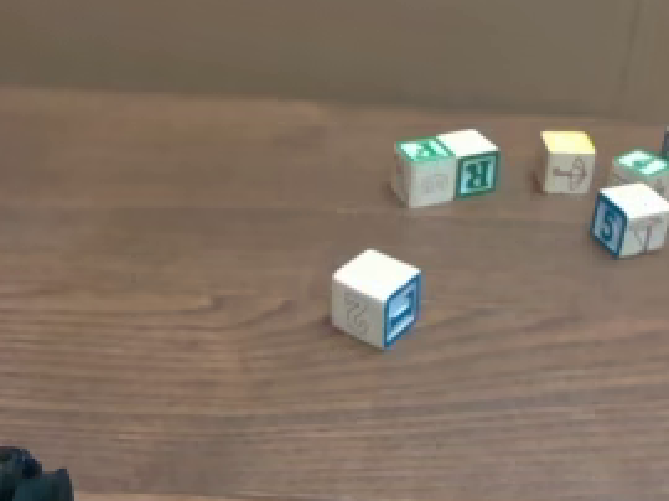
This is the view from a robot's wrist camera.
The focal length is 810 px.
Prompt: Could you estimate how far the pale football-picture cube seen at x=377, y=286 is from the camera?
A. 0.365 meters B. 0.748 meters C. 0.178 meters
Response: A

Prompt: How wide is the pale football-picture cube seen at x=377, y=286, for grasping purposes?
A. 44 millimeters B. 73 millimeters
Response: A

